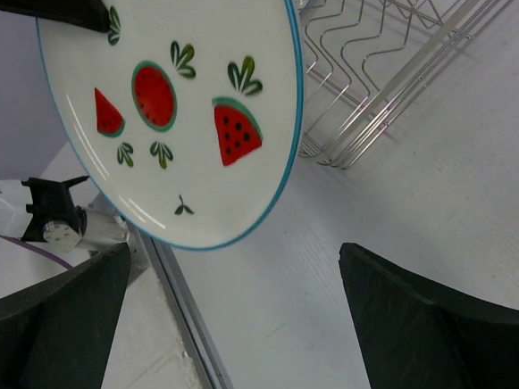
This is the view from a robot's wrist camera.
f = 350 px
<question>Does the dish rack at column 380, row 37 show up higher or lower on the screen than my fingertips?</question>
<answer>In the picture, the dish rack at column 380, row 37 appears higher than the fingertips.</answer>
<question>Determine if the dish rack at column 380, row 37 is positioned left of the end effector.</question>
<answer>No</answer>
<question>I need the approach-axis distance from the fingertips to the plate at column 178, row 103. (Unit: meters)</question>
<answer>0.092 m or so.</answer>
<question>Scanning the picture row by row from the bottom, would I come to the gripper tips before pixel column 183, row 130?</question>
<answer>Yes.</answer>
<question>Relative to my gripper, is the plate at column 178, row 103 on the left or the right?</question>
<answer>Left, that's it.</answer>
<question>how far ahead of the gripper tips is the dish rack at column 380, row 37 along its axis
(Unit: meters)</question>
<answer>0.334 m forward.</answer>
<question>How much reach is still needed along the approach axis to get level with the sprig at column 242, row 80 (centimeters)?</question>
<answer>Approx. 7.1 cm.</answer>
